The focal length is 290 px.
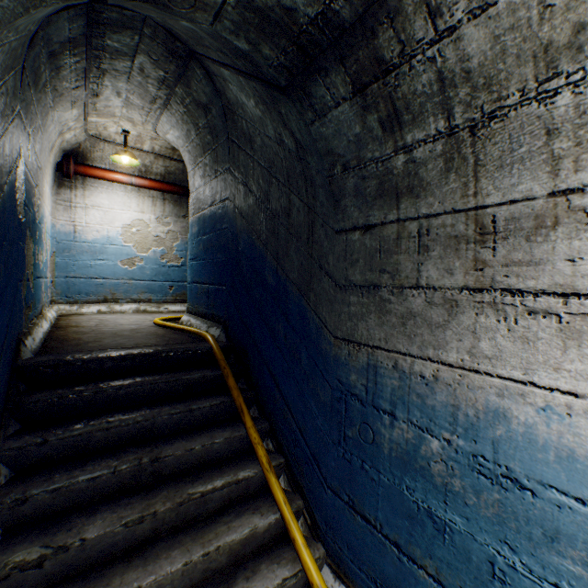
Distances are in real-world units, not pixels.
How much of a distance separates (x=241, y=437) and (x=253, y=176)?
7.53 feet

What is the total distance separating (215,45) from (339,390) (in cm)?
234

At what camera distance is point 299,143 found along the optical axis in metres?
1.95

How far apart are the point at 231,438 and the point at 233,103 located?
9.91 feet

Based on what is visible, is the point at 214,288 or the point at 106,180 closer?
the point at 214,288

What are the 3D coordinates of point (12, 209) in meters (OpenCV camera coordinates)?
(-1.95, -0.58, 2.03)

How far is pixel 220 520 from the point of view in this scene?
1901 mm

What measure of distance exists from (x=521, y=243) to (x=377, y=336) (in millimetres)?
776

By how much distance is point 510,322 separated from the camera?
111cm

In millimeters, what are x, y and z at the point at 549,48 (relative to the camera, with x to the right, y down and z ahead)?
(791, -760, 909)

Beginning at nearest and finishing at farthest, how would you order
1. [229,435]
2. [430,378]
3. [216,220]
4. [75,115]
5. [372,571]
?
[430,378] → [372,571] → [229,435] → [216,220] → [75,115]

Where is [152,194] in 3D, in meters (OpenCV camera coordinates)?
(-2.80, -1.97, 5.80)

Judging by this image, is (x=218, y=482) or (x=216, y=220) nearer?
(x=218, y=482)

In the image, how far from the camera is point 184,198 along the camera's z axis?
20.2ft

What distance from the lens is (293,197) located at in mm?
2232

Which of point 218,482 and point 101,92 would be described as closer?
point 218,482

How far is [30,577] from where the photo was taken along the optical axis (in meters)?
1.42

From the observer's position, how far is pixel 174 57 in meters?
3.09

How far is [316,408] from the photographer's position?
6.61 ft

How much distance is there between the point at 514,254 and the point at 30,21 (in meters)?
2.55

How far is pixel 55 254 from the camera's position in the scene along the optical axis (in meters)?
4.95

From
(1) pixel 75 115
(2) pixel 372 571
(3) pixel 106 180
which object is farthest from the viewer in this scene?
(3) pixel 106 180

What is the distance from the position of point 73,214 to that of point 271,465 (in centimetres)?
540
